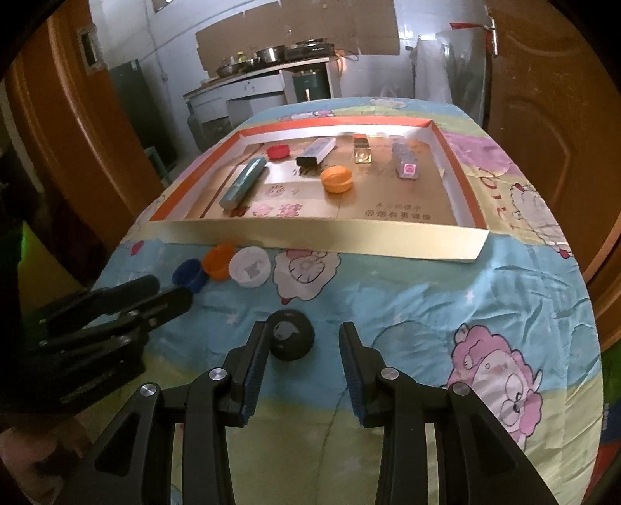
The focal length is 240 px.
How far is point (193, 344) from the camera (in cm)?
14.9
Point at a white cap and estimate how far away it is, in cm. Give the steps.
Position in the image: (250, 267)
Endpoints: (250, 246), (250, 288)
Size in the image = 288 − 246 = 42 px
True size ≈ 3.1 cm
Depth = focal length × true size / size in the image = 240 × 3.1 / 42 = 17.7 cm
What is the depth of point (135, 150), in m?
0.262
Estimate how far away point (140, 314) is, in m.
0.107
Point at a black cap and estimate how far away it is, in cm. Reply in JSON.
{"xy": [291, 340], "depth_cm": 12.7}
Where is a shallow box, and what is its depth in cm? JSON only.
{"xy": [322, 237], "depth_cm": 16.5}
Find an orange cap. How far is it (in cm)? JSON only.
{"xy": [218, 261], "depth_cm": 18.1}
